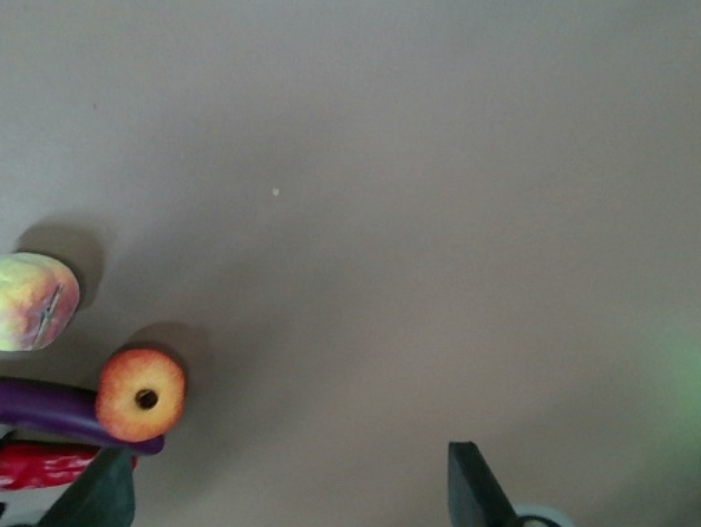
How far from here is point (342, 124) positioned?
41.5 cm

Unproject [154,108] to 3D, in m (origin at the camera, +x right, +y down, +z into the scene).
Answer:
(-0.146, -0.115, 0.391)

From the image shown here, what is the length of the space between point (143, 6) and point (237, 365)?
30.5 cm

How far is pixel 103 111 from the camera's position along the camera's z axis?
0.387 metres

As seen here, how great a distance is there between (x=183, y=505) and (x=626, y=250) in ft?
1.659

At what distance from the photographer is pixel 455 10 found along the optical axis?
39.0 cm

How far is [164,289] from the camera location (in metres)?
0.452

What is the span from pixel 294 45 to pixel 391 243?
0.178 metres

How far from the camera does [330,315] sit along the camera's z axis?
484 mm

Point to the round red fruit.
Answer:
(139, 394)

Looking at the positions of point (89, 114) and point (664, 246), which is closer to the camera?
point (89, 114)

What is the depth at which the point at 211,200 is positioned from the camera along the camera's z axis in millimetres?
426

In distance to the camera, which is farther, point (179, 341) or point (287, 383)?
point (287, 383)

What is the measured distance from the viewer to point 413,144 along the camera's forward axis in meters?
0.429

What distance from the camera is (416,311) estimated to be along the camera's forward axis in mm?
494

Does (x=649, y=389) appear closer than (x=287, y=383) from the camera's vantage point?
No

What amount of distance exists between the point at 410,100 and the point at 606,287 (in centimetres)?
26.0

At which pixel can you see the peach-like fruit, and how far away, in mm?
(18,301), 366 mm

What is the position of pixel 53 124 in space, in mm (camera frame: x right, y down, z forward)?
(-221, -104, 385)
